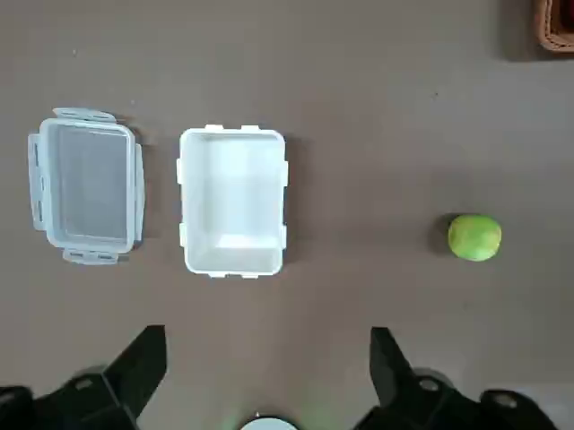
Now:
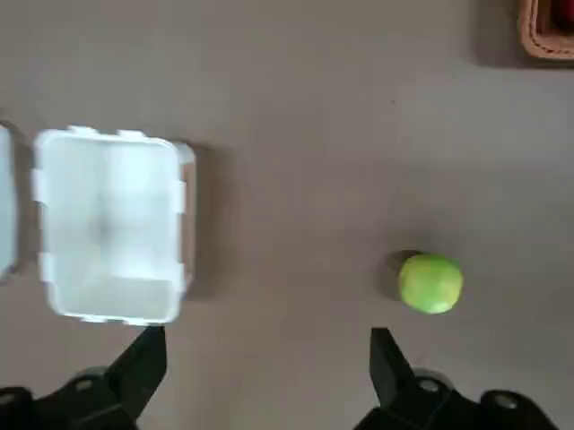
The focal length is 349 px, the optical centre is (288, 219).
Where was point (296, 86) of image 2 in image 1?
[360, 86]
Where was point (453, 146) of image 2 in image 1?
[486, 126]
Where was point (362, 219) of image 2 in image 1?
[415, 189]
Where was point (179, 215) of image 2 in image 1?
[285, 188]
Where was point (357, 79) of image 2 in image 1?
[408, 77]
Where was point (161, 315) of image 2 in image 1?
[269, 269]
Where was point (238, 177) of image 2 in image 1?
[315, 161]
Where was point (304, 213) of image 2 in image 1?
[368, 187]
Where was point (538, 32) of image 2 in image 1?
[551, 32]
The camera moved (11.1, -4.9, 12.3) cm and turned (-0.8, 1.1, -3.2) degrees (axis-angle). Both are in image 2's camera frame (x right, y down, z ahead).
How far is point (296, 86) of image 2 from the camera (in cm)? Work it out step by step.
Match in image 1: (360, 86)
Lens distortion: small
Without the rotation = (360, 86) rotated by (0.8, -1.1, 3.2) degrees = (361, 85)
Disparity in x = 361 - 296 = 65 px
Pixels from centre = 361 - 288 = 73 px
Depth = (focal length · move right - pixels from centre · move ahead) / disparity = (349 · 11.1 - 73 · 12.3) / 65 = (3873.9 - 897.9) / 65 = 2976 / 65 = 45.8 cm
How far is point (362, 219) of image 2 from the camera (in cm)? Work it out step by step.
Match in image 1: (415, 189)
Lens distortion: small
Without the rotation = (415, 189) rotated by (0.8, -1.1, 3.2) degrees = (409, 191)
Disparity in x = 409 - 362 = 47 px
Pixels from centre = 409 - 288 = 121 px
Depth = (focal length · move right - pixels from centre · move ahead) / disparity = (349 · 11.1 - 121 · 12.3) / 47 = (3873.9 - 1488.3) / 47 = 2385.6 / 47 = 50.8 cm
